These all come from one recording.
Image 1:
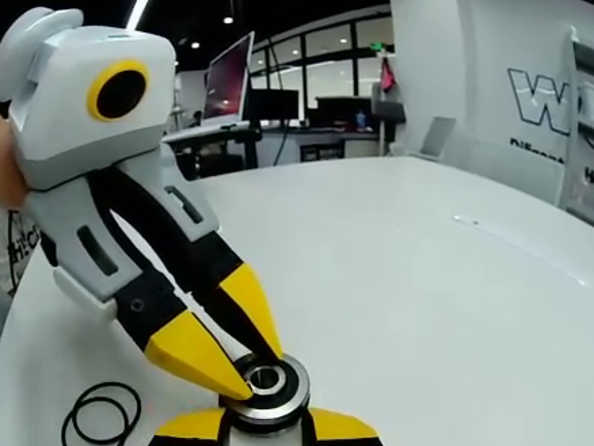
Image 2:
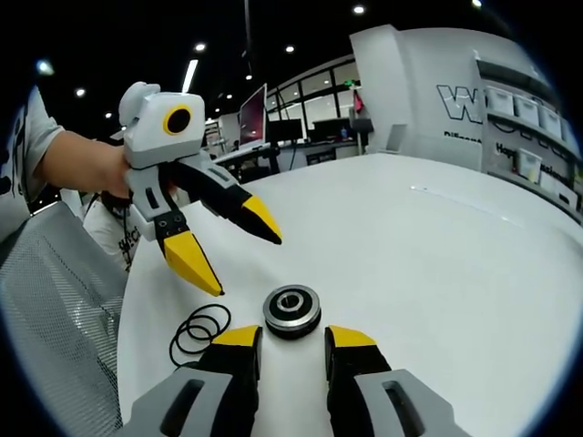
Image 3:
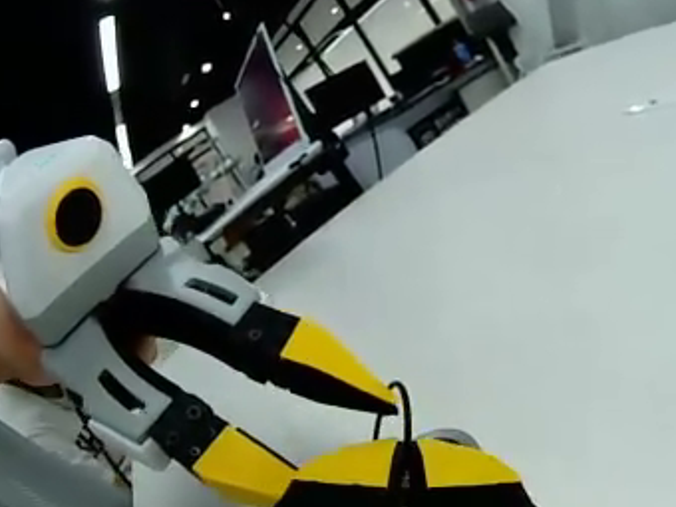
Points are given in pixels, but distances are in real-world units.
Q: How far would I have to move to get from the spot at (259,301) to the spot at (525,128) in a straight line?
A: About 47.4 cm.
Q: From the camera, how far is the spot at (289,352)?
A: About 15.1 cm.
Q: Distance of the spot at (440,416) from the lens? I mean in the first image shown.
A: About 11.1 cm.
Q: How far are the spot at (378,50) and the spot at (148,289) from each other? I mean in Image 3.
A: About 445.8 cm.
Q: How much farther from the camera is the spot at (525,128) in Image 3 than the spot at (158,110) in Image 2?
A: 40.2 cm.
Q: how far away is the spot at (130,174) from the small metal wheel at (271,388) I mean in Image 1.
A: About 11.7 cm.
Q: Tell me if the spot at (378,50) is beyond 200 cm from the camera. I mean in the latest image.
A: Yes.
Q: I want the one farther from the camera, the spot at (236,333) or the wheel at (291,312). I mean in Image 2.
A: The wheel at (291,312).
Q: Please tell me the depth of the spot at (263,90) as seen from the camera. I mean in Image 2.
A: About 56.8 cm.
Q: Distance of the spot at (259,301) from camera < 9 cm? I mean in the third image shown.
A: No.
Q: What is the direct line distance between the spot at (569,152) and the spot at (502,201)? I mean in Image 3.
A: About 9.4 cm.
